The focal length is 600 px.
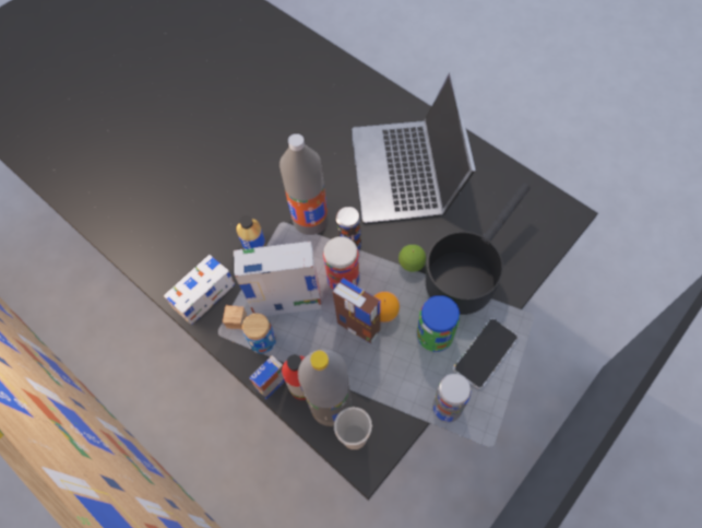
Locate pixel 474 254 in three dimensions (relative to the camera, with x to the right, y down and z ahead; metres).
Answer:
(0.296, -0.024, 1.430)

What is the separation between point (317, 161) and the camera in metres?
1.284

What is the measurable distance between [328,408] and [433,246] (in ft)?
1.450

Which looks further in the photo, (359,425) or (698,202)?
(698,202)

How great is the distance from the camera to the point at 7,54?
5.920 ft

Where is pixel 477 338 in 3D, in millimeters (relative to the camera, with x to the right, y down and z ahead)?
(284, 166, 1337)

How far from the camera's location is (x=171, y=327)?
7.130ft

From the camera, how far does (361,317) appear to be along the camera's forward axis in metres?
1.237

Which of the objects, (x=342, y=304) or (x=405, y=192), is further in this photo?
(x=405, y=192)

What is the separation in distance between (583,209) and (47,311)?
1.852 m

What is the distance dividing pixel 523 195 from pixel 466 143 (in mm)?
178

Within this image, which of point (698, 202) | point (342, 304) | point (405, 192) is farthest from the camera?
point (698, 202)

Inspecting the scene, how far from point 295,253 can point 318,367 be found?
0.288 metres

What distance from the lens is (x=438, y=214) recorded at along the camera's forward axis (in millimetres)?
1488

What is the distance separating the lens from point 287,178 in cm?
128.8

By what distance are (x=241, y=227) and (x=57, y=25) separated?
3.317ft

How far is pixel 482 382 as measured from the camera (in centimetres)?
129.1

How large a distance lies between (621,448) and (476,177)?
1.057m

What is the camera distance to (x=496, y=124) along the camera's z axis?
2540 mm

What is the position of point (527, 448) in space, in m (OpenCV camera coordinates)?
(0.573, 0.598, 1.928)

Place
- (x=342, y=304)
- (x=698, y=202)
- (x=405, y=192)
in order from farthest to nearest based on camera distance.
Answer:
1. (x=698, y=202)
2. (x=405, y=192)
3. (x=342, y=304)

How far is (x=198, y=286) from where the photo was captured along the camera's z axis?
1.354m
